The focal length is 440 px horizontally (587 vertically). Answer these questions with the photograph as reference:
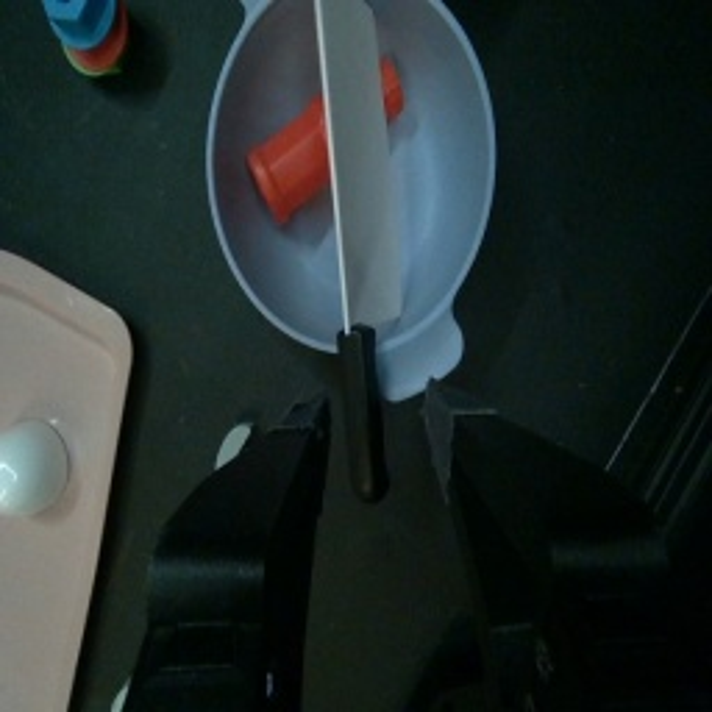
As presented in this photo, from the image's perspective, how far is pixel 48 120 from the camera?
0.28 meters

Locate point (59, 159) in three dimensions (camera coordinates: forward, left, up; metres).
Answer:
(0.277, 0.192, 0.093)

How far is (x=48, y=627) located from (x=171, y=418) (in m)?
0.14

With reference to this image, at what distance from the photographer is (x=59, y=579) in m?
0.29

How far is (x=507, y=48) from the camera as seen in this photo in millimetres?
265

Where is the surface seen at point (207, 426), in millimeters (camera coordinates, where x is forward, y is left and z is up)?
(280, 97, -35)

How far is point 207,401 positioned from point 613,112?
0.28m

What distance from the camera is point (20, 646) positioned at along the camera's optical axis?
293 mm

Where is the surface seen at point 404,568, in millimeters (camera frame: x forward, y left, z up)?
(288, -31, -106)

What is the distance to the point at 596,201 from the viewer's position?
26.6 centimetres

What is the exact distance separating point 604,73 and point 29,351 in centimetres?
38.5

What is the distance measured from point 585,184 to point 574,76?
1.96 inches

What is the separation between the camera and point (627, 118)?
26.3 cm

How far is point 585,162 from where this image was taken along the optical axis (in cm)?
26.5

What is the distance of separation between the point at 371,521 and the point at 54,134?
0.28 meters

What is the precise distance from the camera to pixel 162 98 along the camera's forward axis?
0.27 m

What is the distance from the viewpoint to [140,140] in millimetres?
277

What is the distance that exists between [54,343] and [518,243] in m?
0.30
